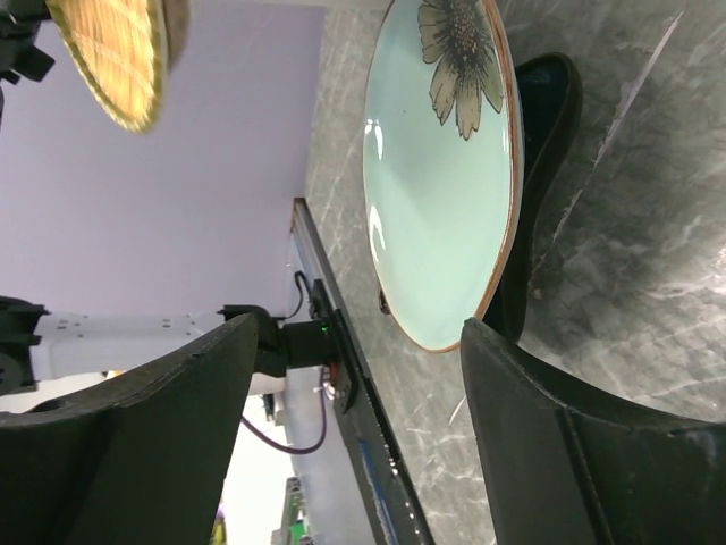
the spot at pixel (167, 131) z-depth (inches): 26
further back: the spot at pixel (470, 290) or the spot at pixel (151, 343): spot at pixel (151, 343)
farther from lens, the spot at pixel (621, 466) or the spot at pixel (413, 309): spot at pixel (413, 309)
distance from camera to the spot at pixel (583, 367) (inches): 9
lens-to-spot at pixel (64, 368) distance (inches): 19
